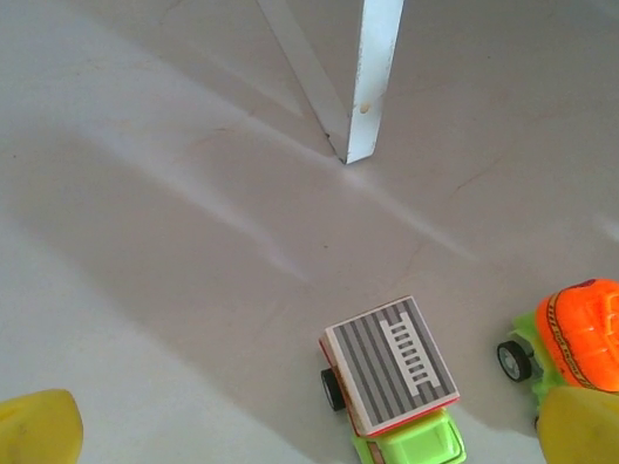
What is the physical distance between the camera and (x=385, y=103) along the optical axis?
0.636 feet

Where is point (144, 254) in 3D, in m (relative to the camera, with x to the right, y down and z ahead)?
(-0.060, 0.008, 0.166)

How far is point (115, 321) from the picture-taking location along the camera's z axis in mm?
156

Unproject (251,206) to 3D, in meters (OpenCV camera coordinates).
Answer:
(-0.022, -0.009, 0.174)

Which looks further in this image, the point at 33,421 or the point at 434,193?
the point at 434,193

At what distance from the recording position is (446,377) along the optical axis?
0.116 m

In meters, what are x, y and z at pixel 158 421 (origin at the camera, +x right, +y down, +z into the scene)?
(-0.048, 0.060, 0.144)

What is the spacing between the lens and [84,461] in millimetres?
139

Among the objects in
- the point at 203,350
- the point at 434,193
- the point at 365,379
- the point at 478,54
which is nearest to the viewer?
the point at 365,379

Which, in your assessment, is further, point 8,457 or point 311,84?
point 311,84

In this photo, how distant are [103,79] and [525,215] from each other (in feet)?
0.594

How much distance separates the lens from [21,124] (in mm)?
186

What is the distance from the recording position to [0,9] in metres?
0.210

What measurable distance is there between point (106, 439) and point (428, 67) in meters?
0.189

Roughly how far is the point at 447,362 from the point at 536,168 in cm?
8.7

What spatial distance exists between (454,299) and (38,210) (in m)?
0.157

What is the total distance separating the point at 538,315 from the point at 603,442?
65 millimetres

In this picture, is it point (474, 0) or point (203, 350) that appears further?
point (474, 0)

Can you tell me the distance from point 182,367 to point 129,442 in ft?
0.090

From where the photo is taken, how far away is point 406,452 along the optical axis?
4.53 inches

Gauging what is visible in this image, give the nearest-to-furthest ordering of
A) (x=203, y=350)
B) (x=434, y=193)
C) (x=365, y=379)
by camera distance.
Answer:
1. (x=365, y=379)
2. (x=203, y=350)
3. (x=434, y=193)

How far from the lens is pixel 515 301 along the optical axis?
0.532 ft

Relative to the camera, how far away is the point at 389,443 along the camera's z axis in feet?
0.379
